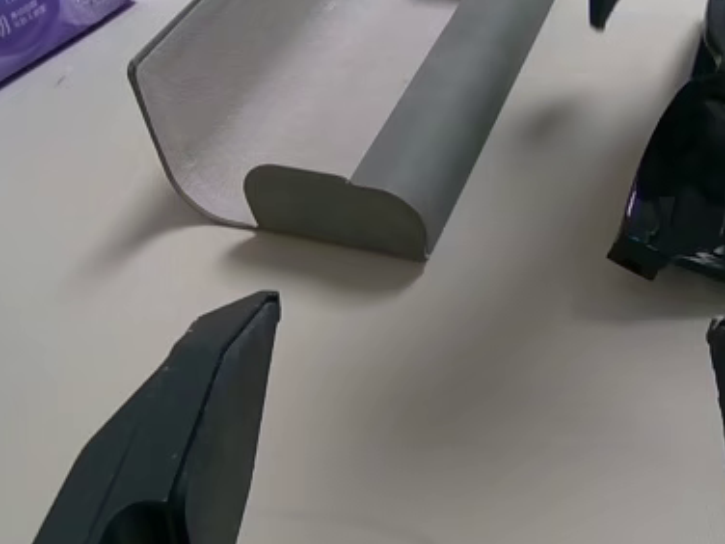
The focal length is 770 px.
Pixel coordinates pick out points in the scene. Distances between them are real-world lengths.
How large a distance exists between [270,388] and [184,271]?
0.056 metres

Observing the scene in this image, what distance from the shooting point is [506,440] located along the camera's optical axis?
17.7 centimetres

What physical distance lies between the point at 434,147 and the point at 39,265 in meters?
0.132

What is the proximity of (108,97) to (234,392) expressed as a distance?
236 millimetres

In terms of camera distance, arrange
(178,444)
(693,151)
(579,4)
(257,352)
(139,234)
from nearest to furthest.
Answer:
1. (178,444)
2. (257,352)
3. (693,151)
4. (139,234)
5. (579,4)

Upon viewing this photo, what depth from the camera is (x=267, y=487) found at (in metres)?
0.181

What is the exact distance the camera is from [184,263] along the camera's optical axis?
238 millimetres

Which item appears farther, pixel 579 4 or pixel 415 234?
pixel 579 4

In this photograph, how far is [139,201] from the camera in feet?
0.858

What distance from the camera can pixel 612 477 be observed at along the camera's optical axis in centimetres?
16.6

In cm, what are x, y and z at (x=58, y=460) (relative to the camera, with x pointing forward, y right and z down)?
(19.7, -7.7, 4.8)

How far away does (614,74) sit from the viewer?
26.3 centimetres

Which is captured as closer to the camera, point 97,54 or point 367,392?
point 367,392

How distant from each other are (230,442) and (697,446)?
0.115 metres

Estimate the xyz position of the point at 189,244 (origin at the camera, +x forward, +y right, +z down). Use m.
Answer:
(0.243, -0.054, -0.009)

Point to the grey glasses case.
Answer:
[371,97]

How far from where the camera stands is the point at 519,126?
0.253 meters

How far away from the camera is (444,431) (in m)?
0.182
